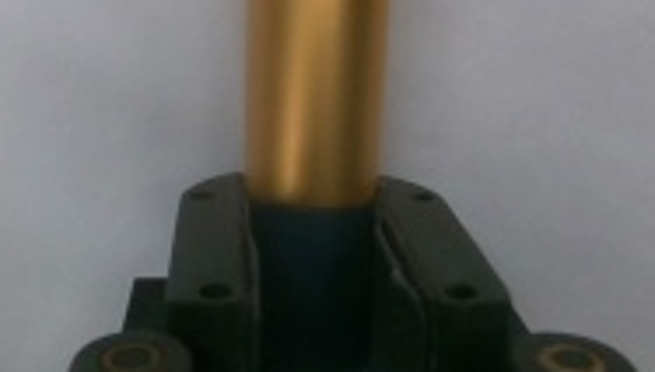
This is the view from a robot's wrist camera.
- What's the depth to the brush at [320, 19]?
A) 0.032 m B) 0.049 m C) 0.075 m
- C) 0.075 m
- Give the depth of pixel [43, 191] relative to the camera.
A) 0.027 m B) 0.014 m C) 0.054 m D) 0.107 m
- D) 0.107 m
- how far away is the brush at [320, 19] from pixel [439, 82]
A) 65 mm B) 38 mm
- B) 38 mm
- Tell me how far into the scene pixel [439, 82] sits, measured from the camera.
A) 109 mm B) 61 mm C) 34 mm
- A) 109 mm
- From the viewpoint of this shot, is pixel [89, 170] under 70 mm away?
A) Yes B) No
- B) No
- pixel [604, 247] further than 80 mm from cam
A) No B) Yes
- B) Yes
